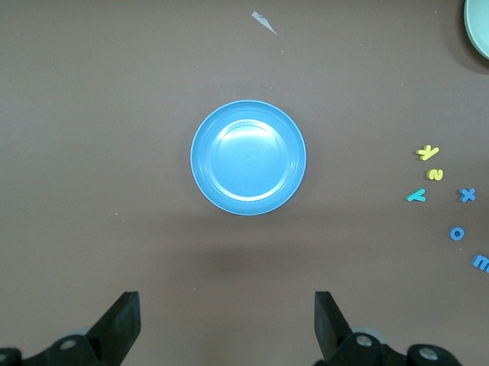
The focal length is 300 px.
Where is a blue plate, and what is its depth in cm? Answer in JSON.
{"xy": [248, 148], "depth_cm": 52.0}
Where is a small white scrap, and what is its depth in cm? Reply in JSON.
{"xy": [263, 22], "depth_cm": 50.2}
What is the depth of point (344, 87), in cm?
51.6
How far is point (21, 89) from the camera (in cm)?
51.2
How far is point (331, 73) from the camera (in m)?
0.51
